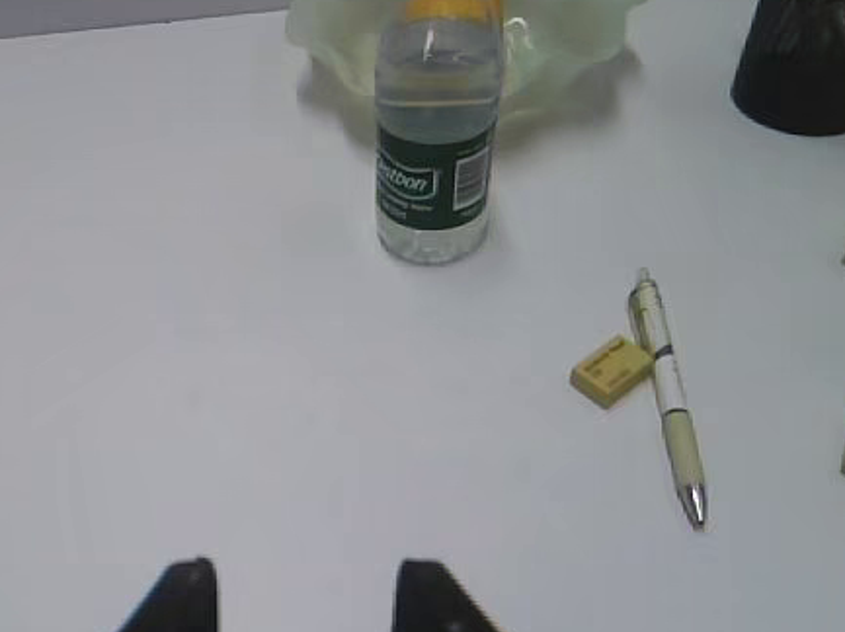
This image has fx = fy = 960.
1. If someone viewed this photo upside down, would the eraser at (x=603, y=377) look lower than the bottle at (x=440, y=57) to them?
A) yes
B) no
B)
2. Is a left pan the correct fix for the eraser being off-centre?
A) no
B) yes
A)
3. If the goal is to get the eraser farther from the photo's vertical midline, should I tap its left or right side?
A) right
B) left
B)
